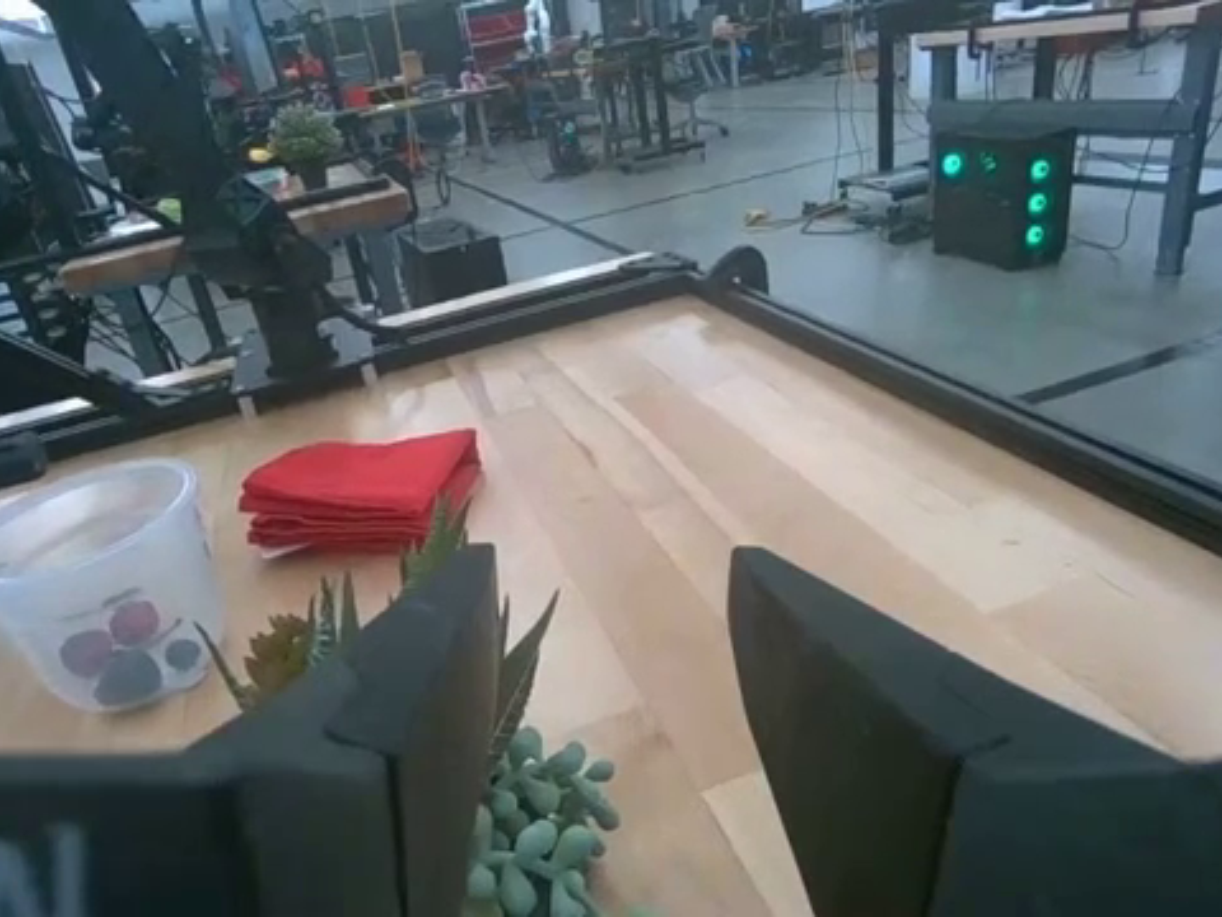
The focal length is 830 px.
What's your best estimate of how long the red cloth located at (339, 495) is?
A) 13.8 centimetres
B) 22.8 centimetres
A

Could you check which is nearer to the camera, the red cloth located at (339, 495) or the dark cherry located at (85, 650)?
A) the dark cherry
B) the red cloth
A

